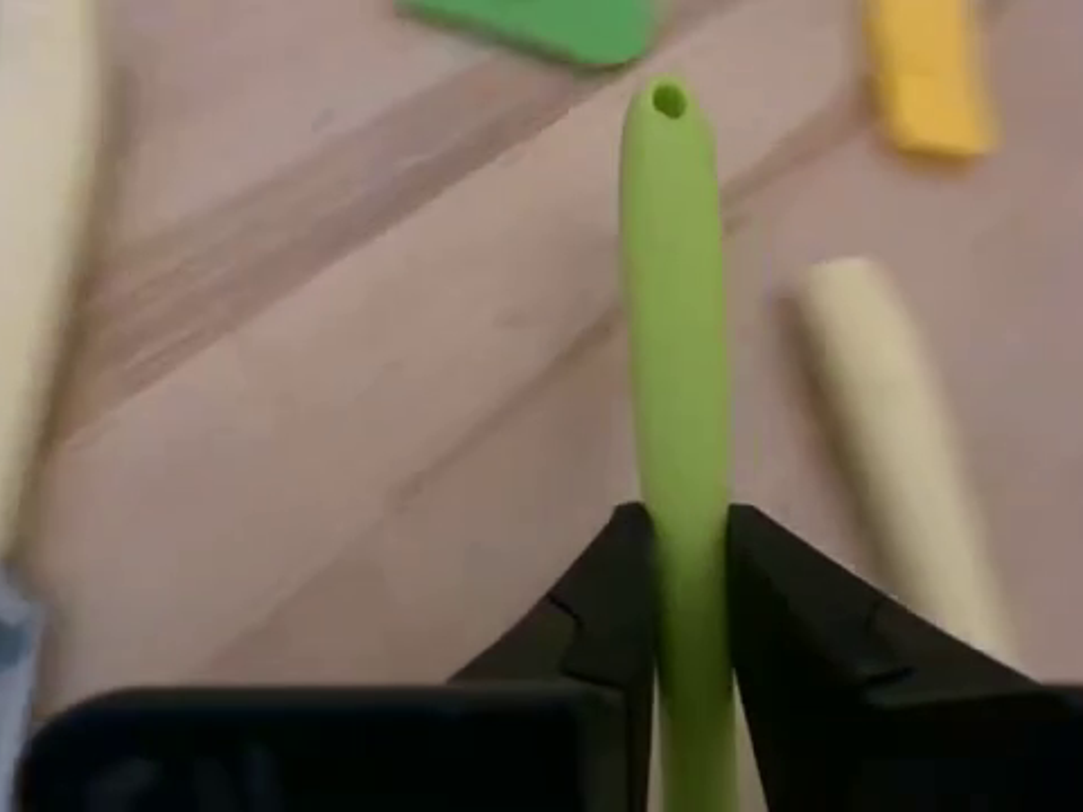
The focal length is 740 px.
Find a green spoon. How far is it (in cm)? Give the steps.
Position in the image: (671, 249)
Opposite edges: (637, 448), (727, 443)
Apparent size = sqrt((727 - 637)^2 + (448 - 443)^2) = 90 px
Real size: about 1.3 cm
Distance from the camera = focal length * real size / apparent size = 740 * 1.3 / 90 = 10.7 cm
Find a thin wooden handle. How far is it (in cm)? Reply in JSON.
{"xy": [39, 102], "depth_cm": 13.8}
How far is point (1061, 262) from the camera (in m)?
0.184
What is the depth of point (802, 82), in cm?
19.0
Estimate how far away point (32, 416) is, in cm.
12.3
